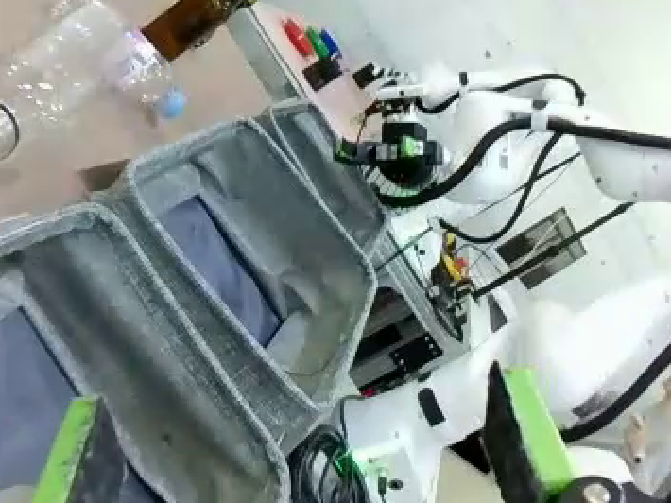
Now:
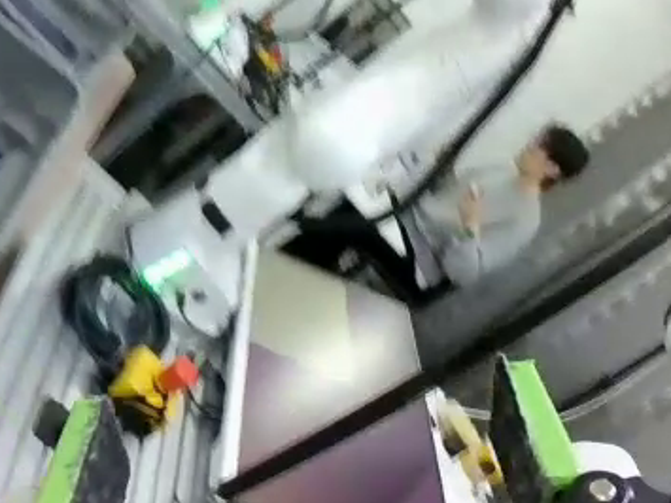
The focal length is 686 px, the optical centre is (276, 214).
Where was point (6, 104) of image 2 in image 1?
[294, 268]
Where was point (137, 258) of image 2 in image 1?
[349, 436]
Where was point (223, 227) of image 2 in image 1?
[436, 419]
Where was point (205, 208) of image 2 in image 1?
[420, 398]
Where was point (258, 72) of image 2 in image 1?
[442, 276]
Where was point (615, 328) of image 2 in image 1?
out of view
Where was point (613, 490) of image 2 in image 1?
on the gripper
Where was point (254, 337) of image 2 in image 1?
out of view
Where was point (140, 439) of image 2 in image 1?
out of view
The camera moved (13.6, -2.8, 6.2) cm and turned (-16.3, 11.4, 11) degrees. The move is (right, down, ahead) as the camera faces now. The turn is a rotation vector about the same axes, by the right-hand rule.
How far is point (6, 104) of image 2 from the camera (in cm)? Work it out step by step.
Same point in image 1: (294, 268)
Lens distortion: too large to triangulate
Depth by eye: about 63.9 cm
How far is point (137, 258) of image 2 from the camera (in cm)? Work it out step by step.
Same point in image 1: (349, 436)
Lens distortion: too large to triangulate
Depth by eye: about 97.3 cm
